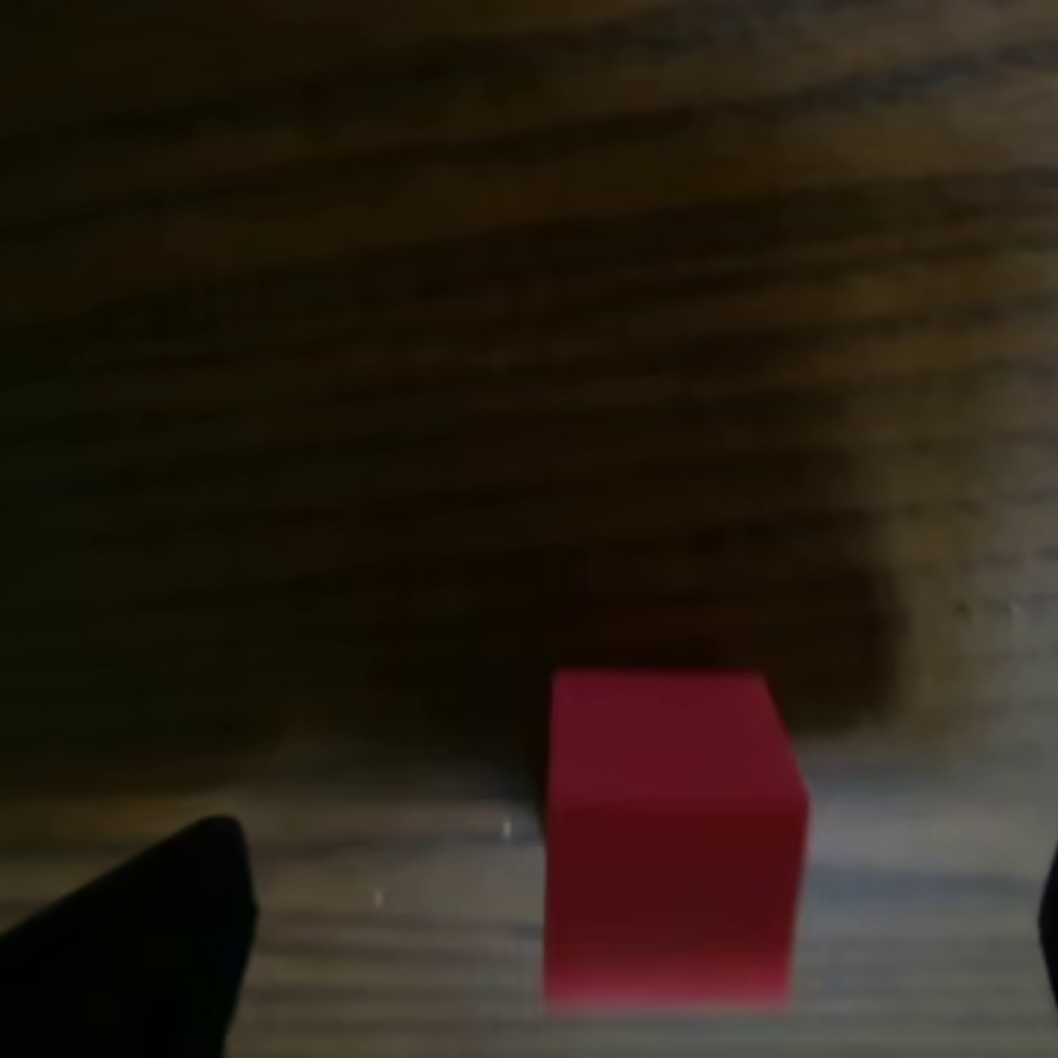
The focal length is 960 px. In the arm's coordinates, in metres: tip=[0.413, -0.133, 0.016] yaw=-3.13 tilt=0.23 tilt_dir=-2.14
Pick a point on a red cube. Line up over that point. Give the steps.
Red cube: pixel (677, 789)
Spot straight below the gripper: (637, 883)
Error right in the picture ≈ 0.004 m
Error up in the picture ≈ 0.012 m
Picture right, in the arm's axes = (cos(yaw), sin(yaw)) = (cos(-3.13), sin(-3.13)) = (-1.000, -0.012)
Picture up, in the arm's axes = (-sin(yaw), cos(yaw)) = (0.012, -1.000)
Move = error right × picture right + error up × picture up = 0.004 × (-1.000, -0.012) + 0.012 × (0.012, -1.000) = (-0.004, -0.012) m
New position = tip + move = (0.413, -0.133) + (-0.004, -0.012) = (0.409, -0.145) m
Distance to move = √((-0.004)² + (-0.012)²) = 0.013 m
Lined up to begin with (within 0.02 m)? 0.013 < 0.02, so yes
